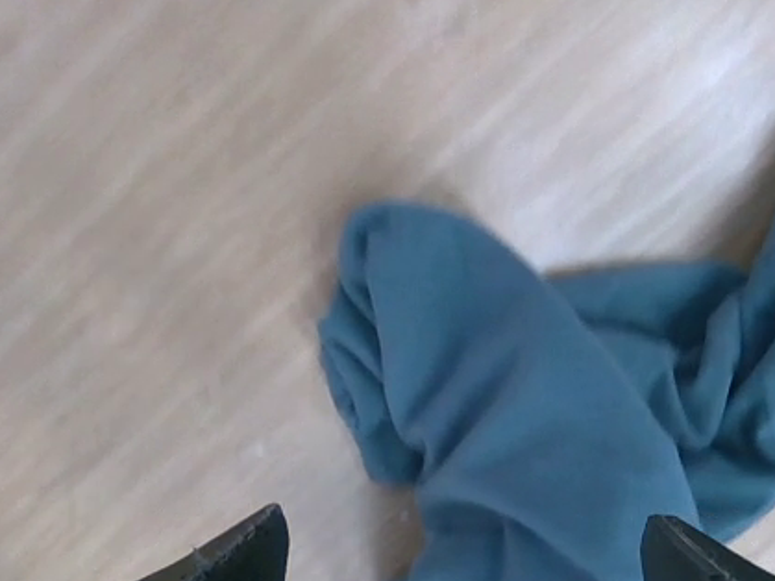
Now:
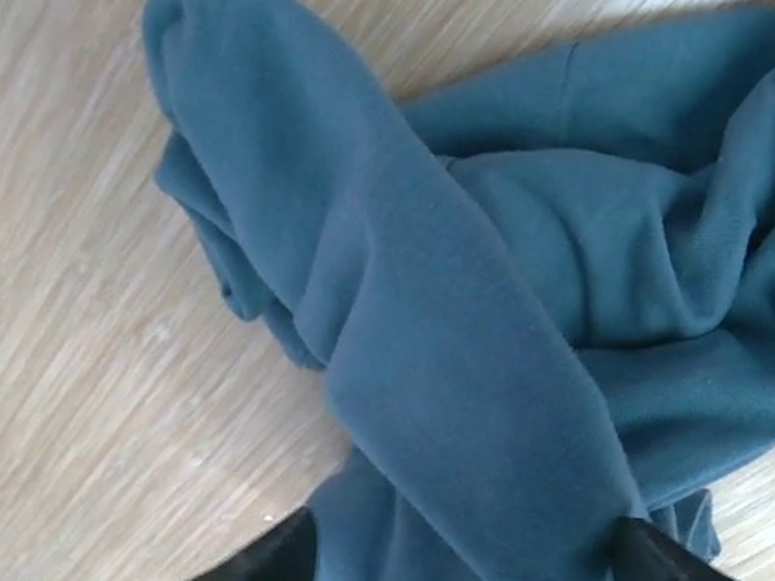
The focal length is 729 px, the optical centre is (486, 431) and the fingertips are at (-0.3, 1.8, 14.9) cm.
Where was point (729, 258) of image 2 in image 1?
[716, 400]
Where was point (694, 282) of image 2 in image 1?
[694, 416]
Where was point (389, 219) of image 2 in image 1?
[539, 340]
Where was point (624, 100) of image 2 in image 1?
[638, 306]
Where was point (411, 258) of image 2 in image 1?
[553, 365]
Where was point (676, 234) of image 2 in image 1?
[681, 385]
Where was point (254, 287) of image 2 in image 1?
[373, 408]
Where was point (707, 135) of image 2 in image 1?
[687, 332]
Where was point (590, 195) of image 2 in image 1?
[627, 357]
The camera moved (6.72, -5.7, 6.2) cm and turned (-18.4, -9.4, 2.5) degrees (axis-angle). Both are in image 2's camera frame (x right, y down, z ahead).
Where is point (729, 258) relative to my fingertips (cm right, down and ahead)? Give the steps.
Same point in image 1: (716, 400)
Lens distortion: small
Without the rotation = (716, 400) rotated by (18.4, 9.4, -2.5) degrees = (873, 127)
Shift in x = 873 − 729 = 144 px
Pixels from centre = 873 − 486 = 387 px
Depth = (focal length × move right − pixels from centre × move ahead) / shift = (729 × 6.72 − 387 × 6.2) / 144 = (4898.88 − 2399.4) / 144 = 2499.48 / 144 = 17.4 cm
Right of the camera = (x − centre x) × depth / focal length = (729 − 486) × 17.4 / 729 = 5.8 cm
Down from the camera = (y − centre y) × depth / focal length = (258 − 431) × 17.4 / 729 = -4.1 cm
Offset = (right, down, depth) − fingertips = (5.8, -4.1, 17.4) − (-0.3, 1.8, 14.9) = (6.1, -5.9, 2.5) cm
Would closing now pinch that exact spot? no
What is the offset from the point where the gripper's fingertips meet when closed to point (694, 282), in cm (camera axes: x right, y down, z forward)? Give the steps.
Same point in image 1: (694, 416)
Lens distortion: small
Without the rotation = (694, 416) rotated by (18.4, 9.4, -2.5) degrees = (844, 148)
Shift in x = 844 − 694 = 150 px
Pixels from centre = 844 − 486 = 358 px
Depth = (focal length × move right − pixels from centre × move ahead) / shift = (729 × 6.72 − 358 × 6.2) / 150 = (4898.88 − 2219.6) / 150 = 2679.28 / 150 = 17.9 cm
Right of the camera = (x − centre x) × depth / focal length = (694 − 486) × 17.9 / 729 = 5.1 cm
Down from the camera = (y − centre y) × depth / focal length = (282 − 431) × 17.9 / 729 = -3.7 cm
Offset = (right, down, depth) − fingertips = (5.1, -3.7, 17.9) − (-0.3, 1.8, 14.9) = (5.4, -5.5, 3.0) cm
Would closing now pinch that exact spot? no
